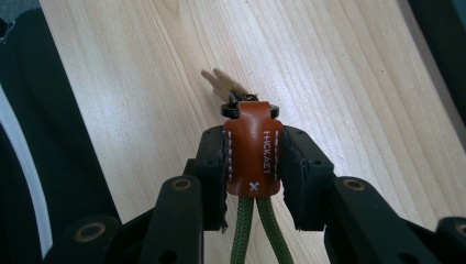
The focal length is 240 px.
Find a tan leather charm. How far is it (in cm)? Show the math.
Position in the image: (253, 131)
Edges: (253, 101), (253, 196)
Span in the image = 196 - 101 = 95 px
Real span ≈ 3.3 cm
Depth = focal length × real span / span in the image = 240 × 3.3 / 95 = 8.3 cm
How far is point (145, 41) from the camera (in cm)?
18.6
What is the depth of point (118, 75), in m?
0.186
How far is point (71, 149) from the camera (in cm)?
24.9
